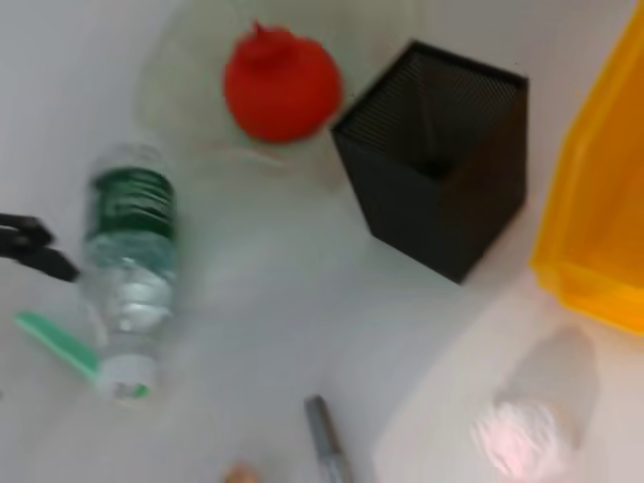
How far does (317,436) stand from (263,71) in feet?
0.832

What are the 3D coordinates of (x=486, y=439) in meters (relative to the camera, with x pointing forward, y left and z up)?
(0.306, -0.079, -0.098)

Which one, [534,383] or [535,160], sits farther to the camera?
[535,160]

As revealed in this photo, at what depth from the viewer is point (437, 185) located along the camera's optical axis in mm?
282

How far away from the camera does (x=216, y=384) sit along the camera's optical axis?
377mm

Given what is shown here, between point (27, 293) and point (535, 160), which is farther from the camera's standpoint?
point (27, 293)

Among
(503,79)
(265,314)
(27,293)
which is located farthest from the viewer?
(27,293)

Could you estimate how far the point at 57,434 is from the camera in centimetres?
39.1

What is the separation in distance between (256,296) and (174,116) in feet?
0.546

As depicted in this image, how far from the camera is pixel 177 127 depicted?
18.83 inches

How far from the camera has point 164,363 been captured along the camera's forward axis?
395 mm

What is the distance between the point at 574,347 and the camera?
32.8 cm

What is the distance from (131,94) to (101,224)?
0.695 feet

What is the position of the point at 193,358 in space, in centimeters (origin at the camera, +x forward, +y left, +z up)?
(39.1, 8.6, -7.4)

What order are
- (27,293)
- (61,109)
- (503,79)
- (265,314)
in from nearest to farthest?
(503,79), (265,314), (27,293), (61,109)

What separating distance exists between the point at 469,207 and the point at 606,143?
0.229 feet

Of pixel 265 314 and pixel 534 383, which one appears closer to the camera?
pixel 534 383

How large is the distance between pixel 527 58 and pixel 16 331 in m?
0.420

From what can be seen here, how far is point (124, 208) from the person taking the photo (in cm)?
40.1

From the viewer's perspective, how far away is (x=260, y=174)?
1.506 ft

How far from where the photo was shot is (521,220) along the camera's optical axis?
0.376 metres

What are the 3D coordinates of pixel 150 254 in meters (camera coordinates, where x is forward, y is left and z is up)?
(0.391, 0.114, -0.007)

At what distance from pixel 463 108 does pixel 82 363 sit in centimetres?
28.9
